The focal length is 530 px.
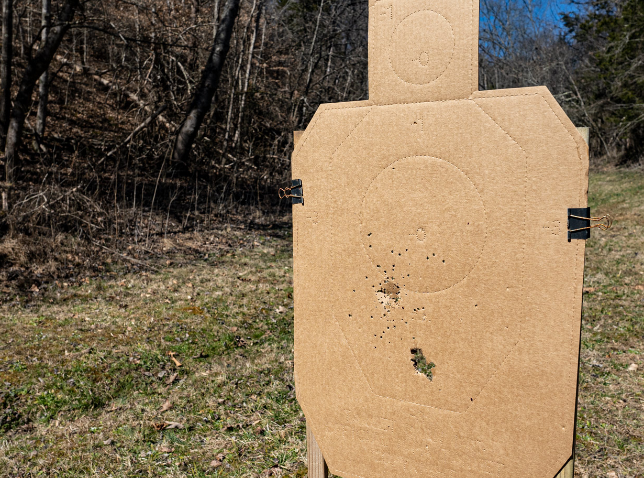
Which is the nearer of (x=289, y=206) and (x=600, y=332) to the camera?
(x=600, y=332)

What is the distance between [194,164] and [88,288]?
5501 mm

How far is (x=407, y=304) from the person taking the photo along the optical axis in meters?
1.62

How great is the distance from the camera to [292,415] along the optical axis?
3.51 m

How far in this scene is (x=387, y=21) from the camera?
1589mm

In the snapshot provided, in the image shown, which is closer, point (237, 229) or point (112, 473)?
point (112, 473)

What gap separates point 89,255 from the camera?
21.4ft

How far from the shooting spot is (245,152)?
11907mm

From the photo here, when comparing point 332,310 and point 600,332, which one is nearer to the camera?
point 332,310

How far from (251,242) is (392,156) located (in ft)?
22.7

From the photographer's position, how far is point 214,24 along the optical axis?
989 centimetres

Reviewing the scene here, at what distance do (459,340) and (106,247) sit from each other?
6136 mm

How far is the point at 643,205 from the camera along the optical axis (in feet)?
36.6

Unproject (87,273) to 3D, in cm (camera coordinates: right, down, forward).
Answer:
(-273, 41, 620)

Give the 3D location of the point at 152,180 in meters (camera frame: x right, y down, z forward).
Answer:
(-3.14, -1.08, 9.91)

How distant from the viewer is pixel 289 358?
14.4ft

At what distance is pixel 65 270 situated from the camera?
6152mm

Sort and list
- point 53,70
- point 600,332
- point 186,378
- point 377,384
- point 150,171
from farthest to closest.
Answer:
point 53,70
point 150,171
point 600,332
point 186,378
point 377,384

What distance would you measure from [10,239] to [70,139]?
17.5 ft

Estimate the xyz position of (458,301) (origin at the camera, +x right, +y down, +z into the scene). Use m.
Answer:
(0.39, 0.18, 1.53)

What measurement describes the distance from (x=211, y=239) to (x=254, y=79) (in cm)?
606

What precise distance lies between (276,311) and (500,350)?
163 inches

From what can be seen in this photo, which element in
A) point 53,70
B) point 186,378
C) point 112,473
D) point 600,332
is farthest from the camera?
point 53,70
